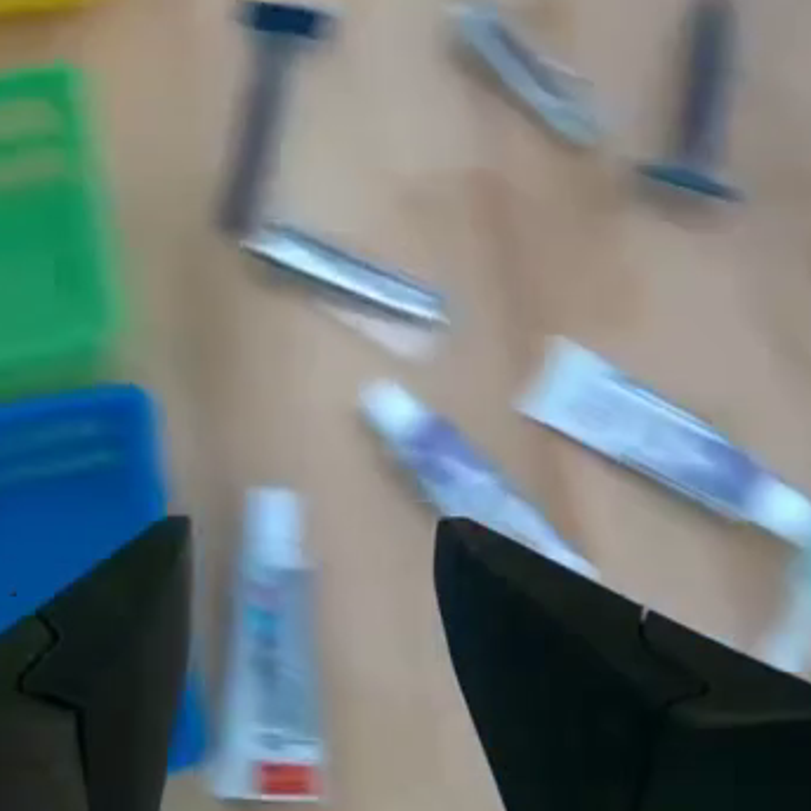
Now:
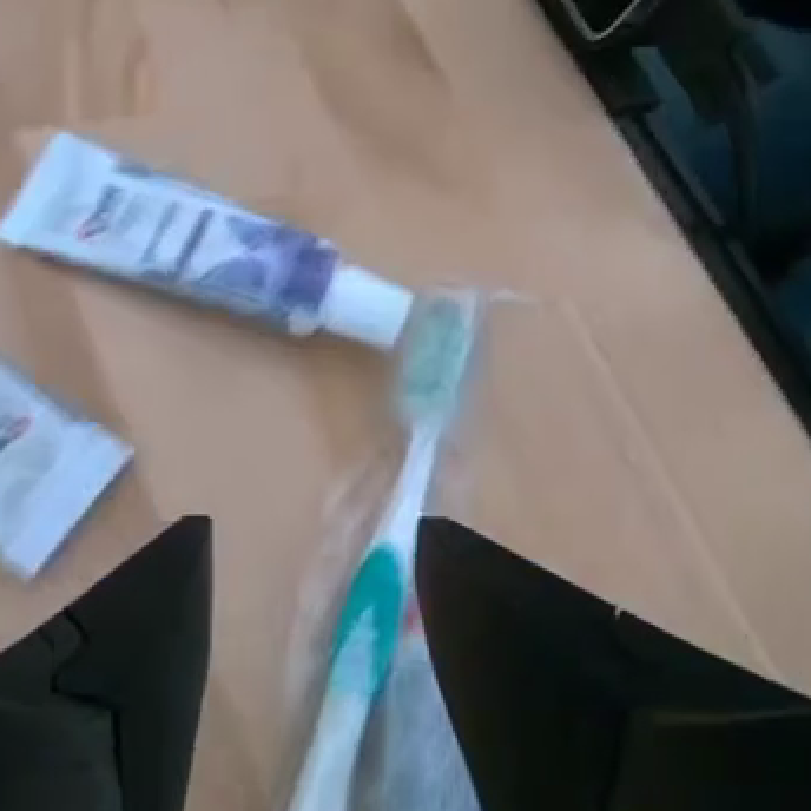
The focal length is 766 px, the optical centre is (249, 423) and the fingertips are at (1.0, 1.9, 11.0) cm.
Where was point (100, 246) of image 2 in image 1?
[591, 431]
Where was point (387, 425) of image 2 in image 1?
[781, 594]
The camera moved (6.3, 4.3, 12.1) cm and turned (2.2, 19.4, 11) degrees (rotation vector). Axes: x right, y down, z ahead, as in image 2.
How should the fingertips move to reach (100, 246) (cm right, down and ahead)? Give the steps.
In image 1: (591, 431)
Lens distortion: small
Without the rotation = (591, 431) rotated by (-2.2, -19.4, -11) degrees = (311, 422)
Disparity in x = 311 - 100 = 211 px
Pixels from centre = 311 - 249 = 62 px
Depth = (focal length * move right - pixels from centre * move ahead) / disparity = (766 * 6.3 - 62 * 12.1) / 211 = (4825.8 - 750.2) / 211 = 4075.6 / 211 = 19.3 cm
Right of the camera = (x - centre x) * depth / focal length = (100 - 249) * 19.3 / 766 = -3.8 cm
Down from the camera = (y - centre y) * depth / focal length = (246 - 423) * 19.3 / 766 = -4.5 cm
From the fingertips = (right, down, depth) - fingertips = (-3.8, -4.5, 19.3) - (1.0, 1.9, 11.0) = (-4.8, -6.4, 8.3) cm
Is that point where the fingertips would close? no
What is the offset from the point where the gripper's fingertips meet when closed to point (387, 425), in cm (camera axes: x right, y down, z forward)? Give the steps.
In image 1: (781, 594)
Lens distortion: small
Without the rotation = (781, 594) rotated by (-2.2, -19.4, -11) degrees = (484, 529)
Disparity in y = 529 - 425 = 104 px
Pixels from centre = 529 - 423 = 106 px
Depth = (focal length * move down - pixels from centre * move ahead) / disparity = (766 * 4.3 - 106 * 12.1) / 104 = (3293.8 - 1282.6) / 104 = 2011.2 / 104 = 19.3 cm
Right of the camera = (x - centre x) * depth / focal length = (387 - 249) * 19.3 / 766 = 3.5 cm
Down from the camera = (y - centre y) * depth / focal length = (425 - 423) * 19.3 / 766 = 0.1 cm
From the fingertips = (right, down, depth) - fingertips = (3.5, 0.1, 19.3) - (1.0, 1.9, 11.0) = (2.5, -1.8, 8.3) cm
Is that point where the fingertips would close? no
